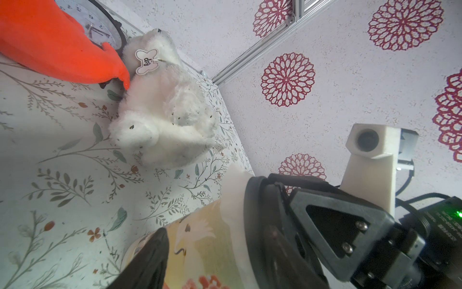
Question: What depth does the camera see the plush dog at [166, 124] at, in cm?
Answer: Approx. 22.1 cm

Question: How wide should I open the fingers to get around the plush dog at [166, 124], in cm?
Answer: Approx. 11.2 cm

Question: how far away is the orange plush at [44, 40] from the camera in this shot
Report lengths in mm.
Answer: Approx. 142 mm

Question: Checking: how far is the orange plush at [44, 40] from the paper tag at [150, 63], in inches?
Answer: Approx. 4.5 in

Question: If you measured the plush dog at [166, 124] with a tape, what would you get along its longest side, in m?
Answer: Approx. 0.184 m

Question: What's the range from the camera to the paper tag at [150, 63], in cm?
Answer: Approx. 24.0 cm

